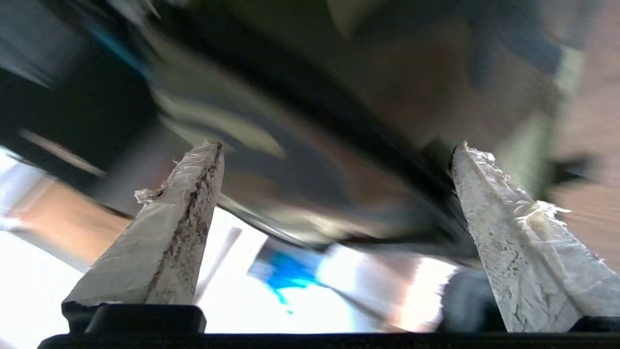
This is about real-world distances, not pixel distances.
Going straight from pixel (32, 108) to pixel (138, 134) covers 10.7 cm.
The range from the camera to pixel (32, 157) is 32.5 cm.
The camera sees pixel (123, 104) at a depth of 36.7 cm.
